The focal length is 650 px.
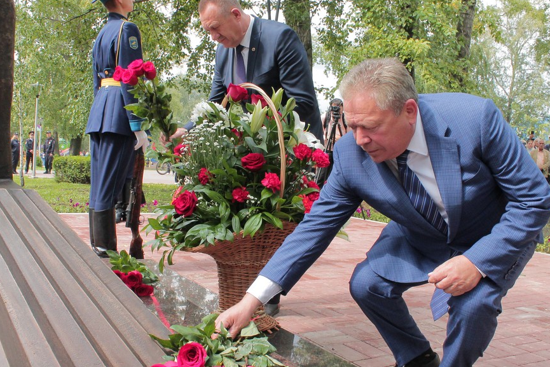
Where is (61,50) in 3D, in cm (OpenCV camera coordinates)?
(-611, -381, 1849)

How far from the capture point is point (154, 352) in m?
2.18

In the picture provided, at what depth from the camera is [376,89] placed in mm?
2339

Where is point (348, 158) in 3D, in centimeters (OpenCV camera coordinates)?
(30, -10, 269)

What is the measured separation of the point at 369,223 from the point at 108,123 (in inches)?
278

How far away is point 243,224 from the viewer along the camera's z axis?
119 inches

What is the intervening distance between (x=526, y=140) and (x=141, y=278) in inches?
781

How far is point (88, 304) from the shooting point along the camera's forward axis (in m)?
2.34

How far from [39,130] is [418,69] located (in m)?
27.8

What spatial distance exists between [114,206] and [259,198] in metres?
1.80

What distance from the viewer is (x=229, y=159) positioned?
10.2ft

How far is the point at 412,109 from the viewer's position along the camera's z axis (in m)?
2.44

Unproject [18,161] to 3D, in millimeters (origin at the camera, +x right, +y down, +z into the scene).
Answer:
(-10952, -950, 27358)

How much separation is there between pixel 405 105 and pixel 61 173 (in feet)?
62.3

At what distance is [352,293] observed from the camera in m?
2.86

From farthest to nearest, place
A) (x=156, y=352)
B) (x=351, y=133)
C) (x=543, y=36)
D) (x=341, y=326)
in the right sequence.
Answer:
1. (x=543, y=36)
2. (x=341, y=326)
3. (x=351, y=133)
4. (x=156, y=352)

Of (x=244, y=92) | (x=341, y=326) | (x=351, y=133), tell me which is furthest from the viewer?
(x=341, y=326)

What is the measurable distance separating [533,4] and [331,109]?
1152 inches

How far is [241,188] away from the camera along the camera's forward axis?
3.05 metres

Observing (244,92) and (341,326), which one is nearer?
(244,92)

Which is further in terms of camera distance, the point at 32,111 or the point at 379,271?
the point at 32,111

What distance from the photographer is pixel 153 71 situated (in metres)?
3.34

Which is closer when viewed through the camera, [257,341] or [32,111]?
[257,341]
